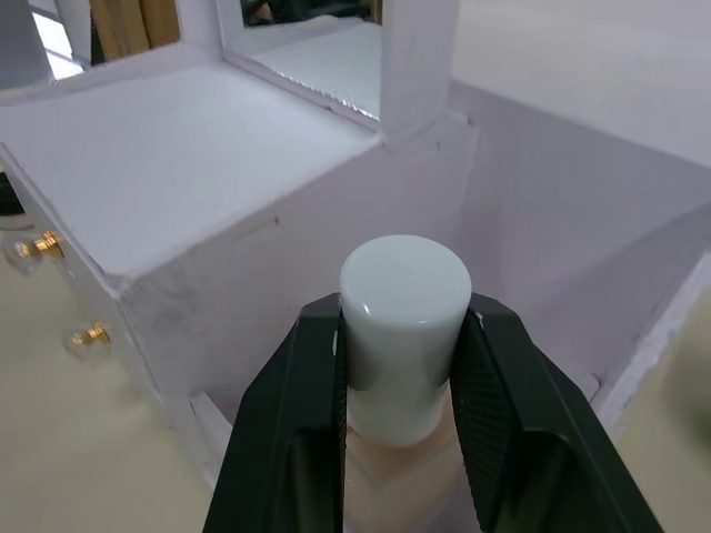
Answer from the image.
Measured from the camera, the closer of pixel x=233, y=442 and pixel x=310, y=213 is pixel x=233, y=442.
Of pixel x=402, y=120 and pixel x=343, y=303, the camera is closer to pixel x=343, y=303.
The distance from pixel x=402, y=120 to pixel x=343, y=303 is five inches.
